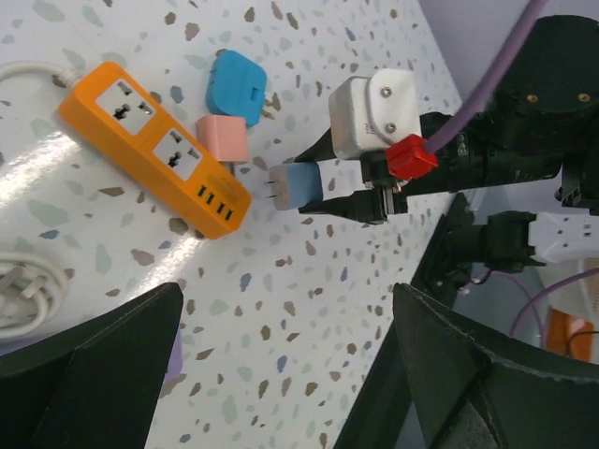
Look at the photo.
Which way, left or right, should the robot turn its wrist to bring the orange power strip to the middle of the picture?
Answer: Left.
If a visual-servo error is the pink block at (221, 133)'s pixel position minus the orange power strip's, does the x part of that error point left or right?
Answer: Right.
